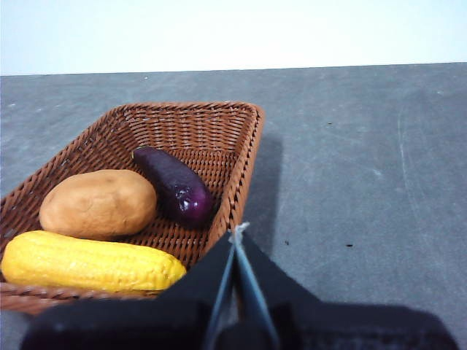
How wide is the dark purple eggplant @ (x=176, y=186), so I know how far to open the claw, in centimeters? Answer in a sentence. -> A grasp on the dark purple eggplant @ (x=176, y=186) requires a jaw opening of about 3.7 cm.
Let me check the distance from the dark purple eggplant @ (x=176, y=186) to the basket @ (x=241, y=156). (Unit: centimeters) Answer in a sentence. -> The segment joining the dark purple eggplant @ (x=176, y=186) and the basket @ (x=241, y=156) has a length of 6.5 cm.
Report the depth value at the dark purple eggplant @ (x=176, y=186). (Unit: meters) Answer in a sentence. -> From the lens, the dark purple eggplant @ (x=176, y=186) is about 0.280 m away.
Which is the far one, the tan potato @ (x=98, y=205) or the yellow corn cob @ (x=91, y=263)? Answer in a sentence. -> For the tan potato @ (x=98, y=205) versus the yellow corn cob @ (x=91, y=263), the deeper object is the tan potato.
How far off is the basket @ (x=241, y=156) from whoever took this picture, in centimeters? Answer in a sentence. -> The z-distance from the camera to the basket @ (x=241, y=156) is 30.2 cm.
